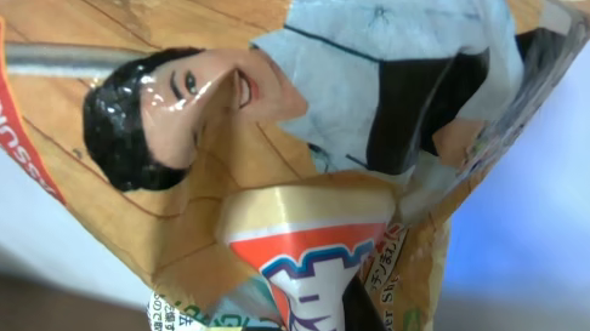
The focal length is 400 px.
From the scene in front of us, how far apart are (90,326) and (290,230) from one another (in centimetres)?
42.3

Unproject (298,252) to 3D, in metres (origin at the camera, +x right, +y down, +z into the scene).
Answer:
(0.001, 0.015, 0.067)

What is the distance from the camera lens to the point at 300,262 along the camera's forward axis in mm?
67

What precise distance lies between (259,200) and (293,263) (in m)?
0.01

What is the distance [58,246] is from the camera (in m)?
0.40

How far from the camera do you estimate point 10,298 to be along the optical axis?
1.457 ft

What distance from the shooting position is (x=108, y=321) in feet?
1.32

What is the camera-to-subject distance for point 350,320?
0.233ft

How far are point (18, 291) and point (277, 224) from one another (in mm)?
514

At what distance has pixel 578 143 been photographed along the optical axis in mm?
202

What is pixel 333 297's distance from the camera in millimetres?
69

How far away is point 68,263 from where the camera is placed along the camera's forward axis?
411mm

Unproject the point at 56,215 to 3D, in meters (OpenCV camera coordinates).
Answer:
(-0.219, 0.046, 0.364)

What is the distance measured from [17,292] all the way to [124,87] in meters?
0.52

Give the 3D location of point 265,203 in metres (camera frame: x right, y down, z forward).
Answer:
(-0.005, 0.006, 0.067)

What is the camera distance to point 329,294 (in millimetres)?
69
